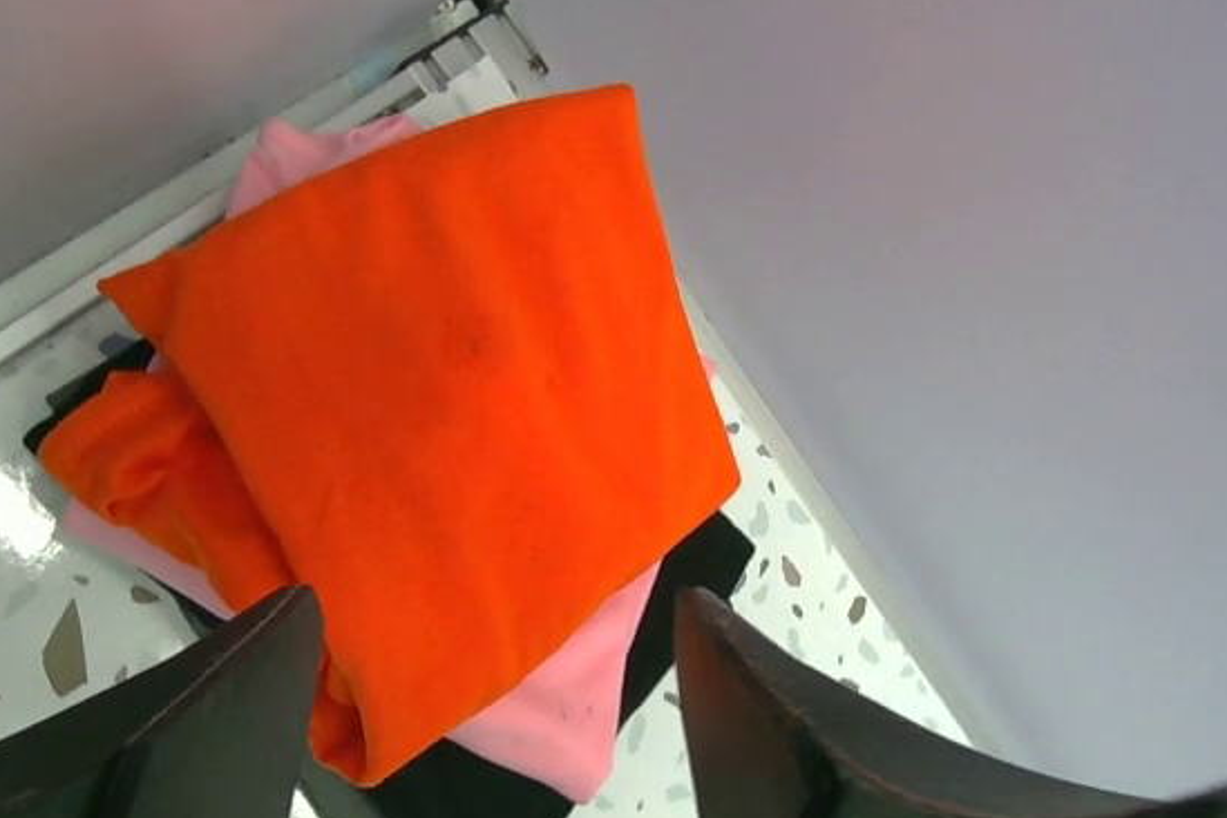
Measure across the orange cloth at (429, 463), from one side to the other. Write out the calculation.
Actual span ≈ 18.4 cm
Edges: (294, 188), (531, 669)
Apparent span = √((531 - 294)² + (669 - 188)²) = 536 px
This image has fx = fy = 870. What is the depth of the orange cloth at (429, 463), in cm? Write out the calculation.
Distance = focal length × actual span / apparent span = 870 × 18.4 / 536 = 29.9 cm
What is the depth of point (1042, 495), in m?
0.447
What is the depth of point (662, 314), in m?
0.348
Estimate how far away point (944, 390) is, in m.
0.442
